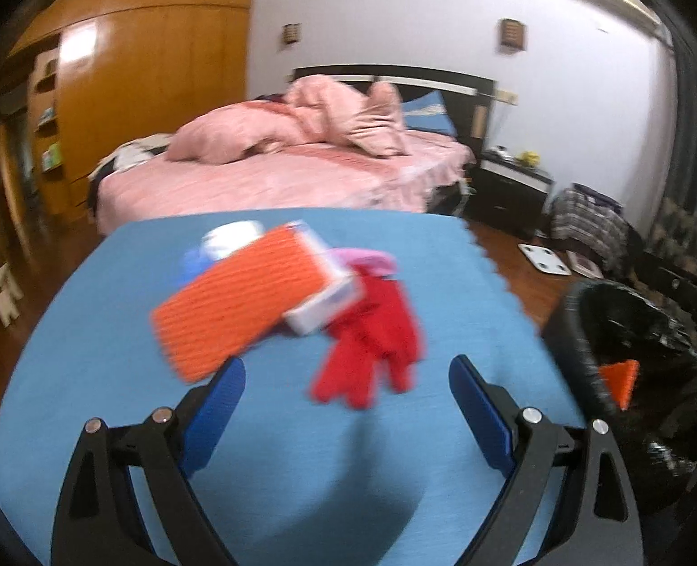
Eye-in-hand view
The bed @ <302, 180> appears at a camera distance of 27.3 in.
The range from the camera to the white box @ <329, 297> is 7.7 in.
Between the spot at <299, 422> and the red glove @ <369, 347>, the one closer to the camera is the spot at <299, 422>.
The spot at <507, 152> sits 65.3 in from the camera.
The distance from the camera to the spot at <433, 503> is 4.5 in.
The spot at <580, 366> appears at a camera distance of 6.9 in.
Measured from the camera, the closer of the spot at <134, 303> and the spot at <538, 321> is the spot at <134, 303>.
